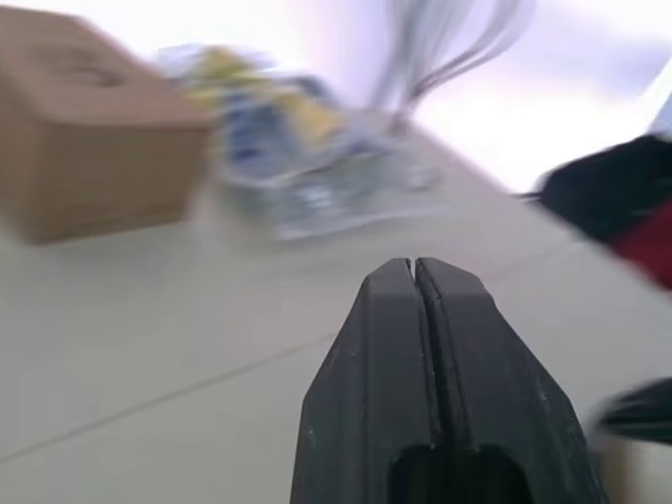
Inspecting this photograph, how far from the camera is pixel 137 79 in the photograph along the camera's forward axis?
1.371ft

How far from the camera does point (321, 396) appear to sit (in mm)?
69

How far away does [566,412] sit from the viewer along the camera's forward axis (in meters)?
0.063

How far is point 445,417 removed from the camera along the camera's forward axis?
2.44 inches

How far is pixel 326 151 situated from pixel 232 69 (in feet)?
0.467

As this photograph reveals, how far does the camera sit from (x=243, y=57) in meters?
0.591

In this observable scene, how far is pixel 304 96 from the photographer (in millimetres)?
570

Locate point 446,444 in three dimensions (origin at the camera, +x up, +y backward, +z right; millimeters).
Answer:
(-21, -60, 12)

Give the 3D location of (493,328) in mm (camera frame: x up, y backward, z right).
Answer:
(-10, -72, 21)

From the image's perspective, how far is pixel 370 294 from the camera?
0.259 feet

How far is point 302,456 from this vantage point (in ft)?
0.206

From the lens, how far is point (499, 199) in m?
0.801

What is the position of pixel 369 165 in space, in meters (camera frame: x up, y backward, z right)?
(0.087, -0.557, 0.034)

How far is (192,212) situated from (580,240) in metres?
0.587
